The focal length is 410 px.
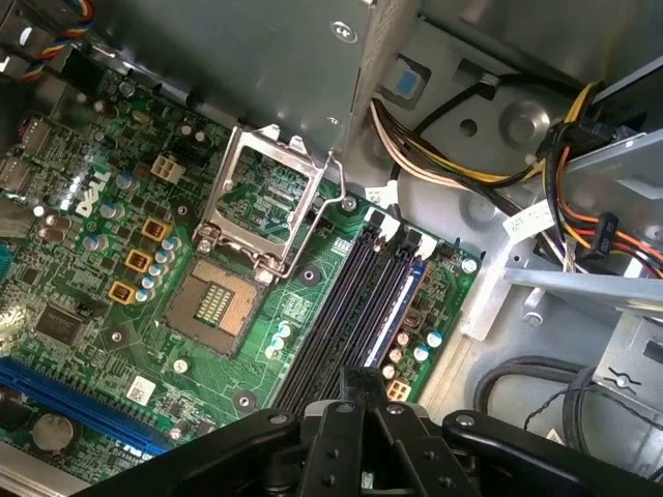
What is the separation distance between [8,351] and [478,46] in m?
0.303

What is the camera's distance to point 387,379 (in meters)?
0.209

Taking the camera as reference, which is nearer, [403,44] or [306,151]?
[306,151]

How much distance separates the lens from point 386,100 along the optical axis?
0.746ft

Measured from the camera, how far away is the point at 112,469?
8.38 inches

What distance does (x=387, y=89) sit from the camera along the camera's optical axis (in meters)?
0.227

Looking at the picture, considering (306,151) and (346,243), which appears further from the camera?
(346,243)

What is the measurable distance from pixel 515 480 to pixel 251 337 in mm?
148

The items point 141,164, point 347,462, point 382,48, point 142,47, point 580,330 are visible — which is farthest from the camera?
point 580,330

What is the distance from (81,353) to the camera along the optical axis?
0.213 m

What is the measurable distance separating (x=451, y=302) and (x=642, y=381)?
8.9 centimetres

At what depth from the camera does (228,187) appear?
0.661 ft

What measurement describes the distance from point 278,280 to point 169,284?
0.188 ft

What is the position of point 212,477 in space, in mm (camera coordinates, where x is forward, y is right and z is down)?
(86, -25, 48)

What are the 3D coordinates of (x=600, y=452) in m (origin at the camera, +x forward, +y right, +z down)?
(0.233, 0.154, 0.115)

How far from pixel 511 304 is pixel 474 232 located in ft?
0.156

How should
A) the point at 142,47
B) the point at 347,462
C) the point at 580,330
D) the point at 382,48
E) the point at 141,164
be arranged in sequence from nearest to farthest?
the point at 347,462 < the point at 382,48 < the point at 142,47 < the point at 141,164 < the point at 580,330

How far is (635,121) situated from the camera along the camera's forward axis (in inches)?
5.91

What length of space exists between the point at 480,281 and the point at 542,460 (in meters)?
0.147

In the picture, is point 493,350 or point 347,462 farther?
point 493,350

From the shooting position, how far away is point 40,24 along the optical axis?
0.572 feet

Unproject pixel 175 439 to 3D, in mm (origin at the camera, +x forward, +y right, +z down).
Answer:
(213, -82, 98)

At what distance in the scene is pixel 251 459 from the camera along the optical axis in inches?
3.78
